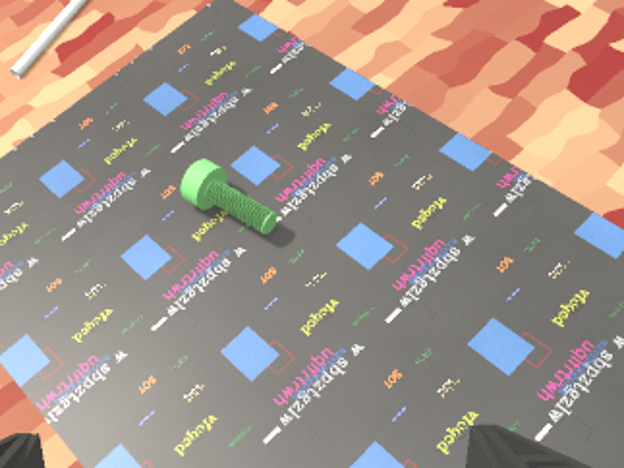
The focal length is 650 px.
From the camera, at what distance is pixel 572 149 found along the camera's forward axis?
25.5 centimetres

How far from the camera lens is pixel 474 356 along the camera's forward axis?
186mm

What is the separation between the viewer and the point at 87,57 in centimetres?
30.3

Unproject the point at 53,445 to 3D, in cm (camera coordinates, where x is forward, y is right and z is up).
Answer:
(20.0, -8.5, -6.9)

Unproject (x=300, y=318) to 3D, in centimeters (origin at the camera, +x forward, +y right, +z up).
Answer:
(19.5, -0.4, -2.6)

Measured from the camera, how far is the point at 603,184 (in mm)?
246

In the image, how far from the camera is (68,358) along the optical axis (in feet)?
0.628

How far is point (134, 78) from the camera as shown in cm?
25.8

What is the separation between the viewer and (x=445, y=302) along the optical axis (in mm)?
196

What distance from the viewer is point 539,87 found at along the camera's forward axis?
0.897 feet
